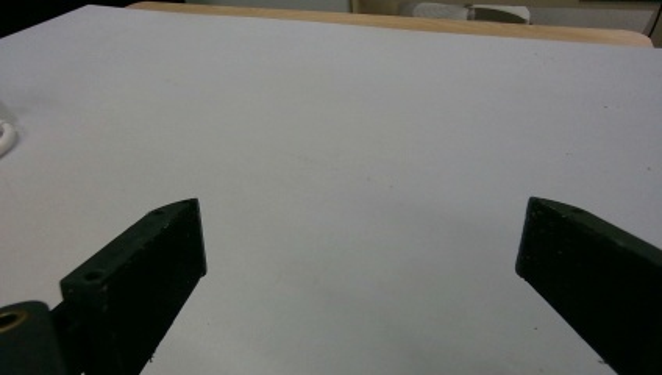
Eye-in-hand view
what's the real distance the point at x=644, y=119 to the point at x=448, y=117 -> 12.2 centimeters
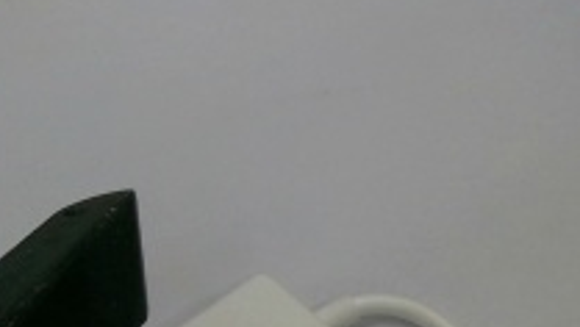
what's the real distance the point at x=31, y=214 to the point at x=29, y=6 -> 16.9 centimeters
